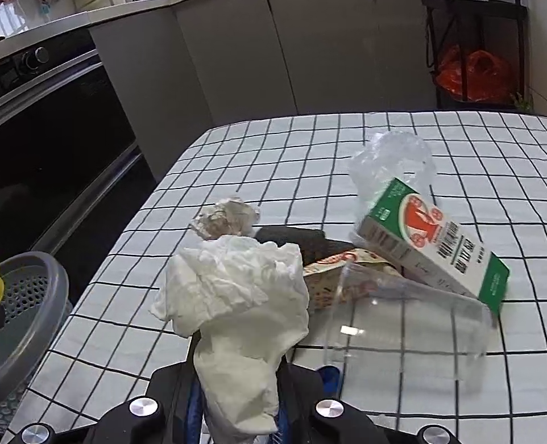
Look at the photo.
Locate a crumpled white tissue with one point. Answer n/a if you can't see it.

(244, 317)

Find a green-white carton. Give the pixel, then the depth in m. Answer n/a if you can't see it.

(432, 243), 0.226 m

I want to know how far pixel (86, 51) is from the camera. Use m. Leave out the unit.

0.714

